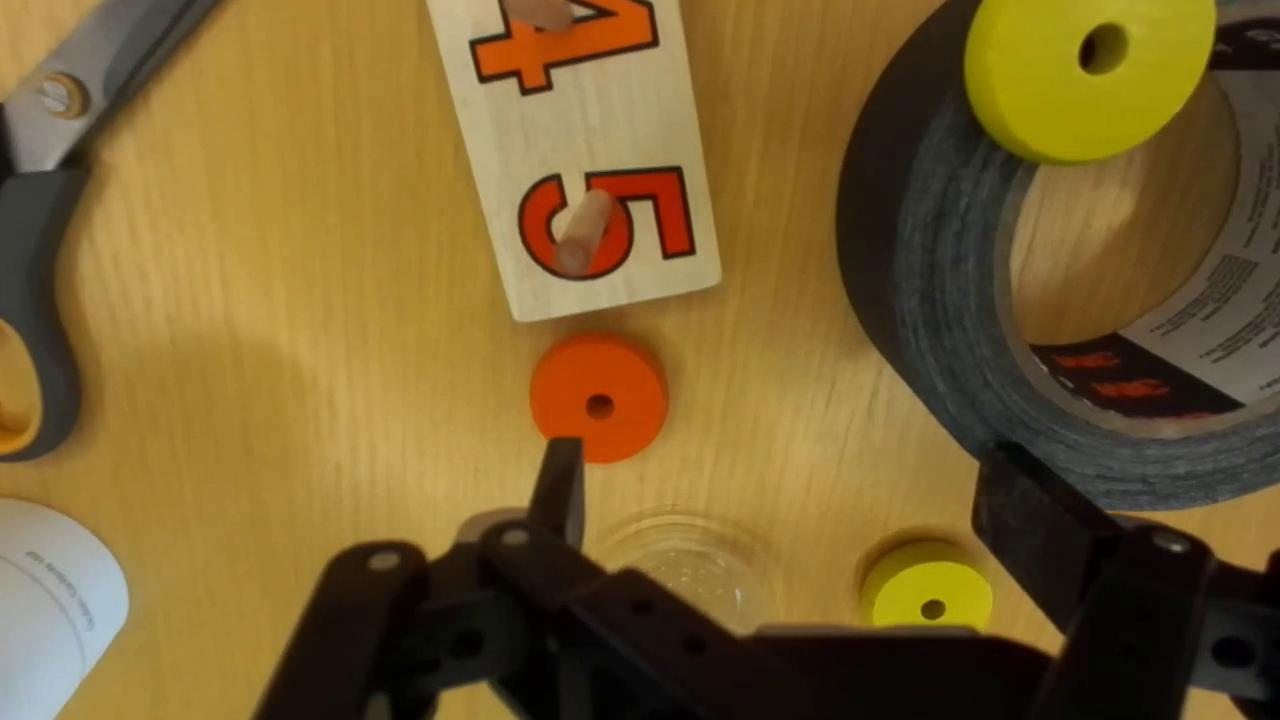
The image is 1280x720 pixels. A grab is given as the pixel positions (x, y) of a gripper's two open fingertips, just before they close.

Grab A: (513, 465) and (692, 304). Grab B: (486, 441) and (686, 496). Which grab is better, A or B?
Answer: A

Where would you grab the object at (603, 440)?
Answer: [[491, 370], [707, 402]]

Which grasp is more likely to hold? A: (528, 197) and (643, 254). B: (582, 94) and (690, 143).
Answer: A

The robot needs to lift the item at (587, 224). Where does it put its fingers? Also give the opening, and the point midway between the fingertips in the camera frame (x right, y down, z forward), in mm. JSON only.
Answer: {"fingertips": [[526, 194], [645, 255]], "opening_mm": 30, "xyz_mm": [-13, -32, 167]}

